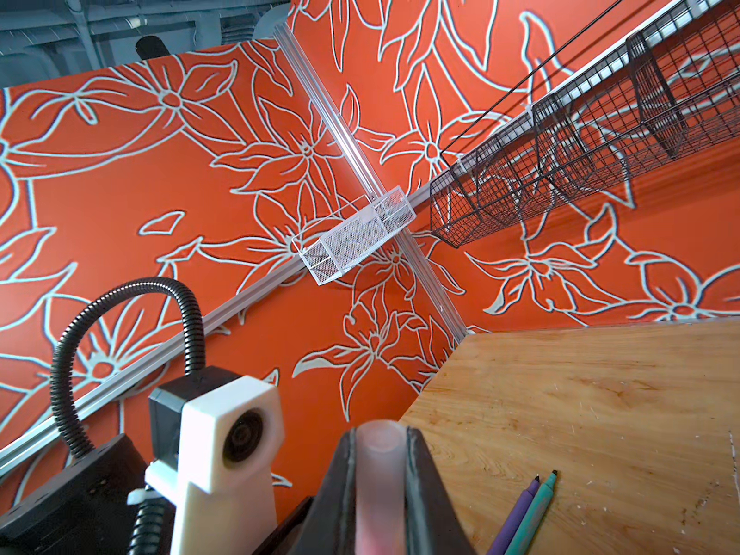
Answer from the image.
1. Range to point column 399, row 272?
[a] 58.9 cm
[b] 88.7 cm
[b] 88.7 cm
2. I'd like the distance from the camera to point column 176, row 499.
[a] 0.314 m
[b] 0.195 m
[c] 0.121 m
[c] 0.121 m
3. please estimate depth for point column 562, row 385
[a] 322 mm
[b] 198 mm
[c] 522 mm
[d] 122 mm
[c] 522 mm
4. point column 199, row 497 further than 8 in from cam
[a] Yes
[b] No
[b] No
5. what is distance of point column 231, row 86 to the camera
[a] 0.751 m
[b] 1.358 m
[a] 0.751 m
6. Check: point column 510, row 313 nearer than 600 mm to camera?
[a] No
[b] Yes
[a] No
